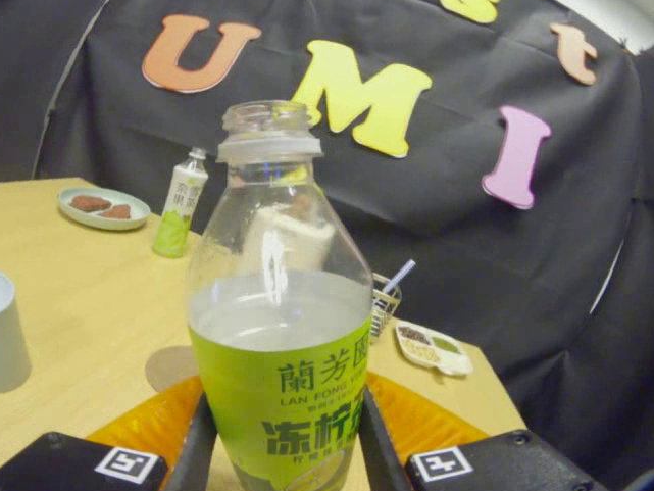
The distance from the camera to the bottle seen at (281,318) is 8.8 cm.
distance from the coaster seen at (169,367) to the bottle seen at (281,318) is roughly 28.1 cm
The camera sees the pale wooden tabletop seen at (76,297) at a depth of 31.5 cm.
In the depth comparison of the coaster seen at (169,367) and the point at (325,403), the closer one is the point at (325,403).
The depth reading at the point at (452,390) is 47.0 cm.
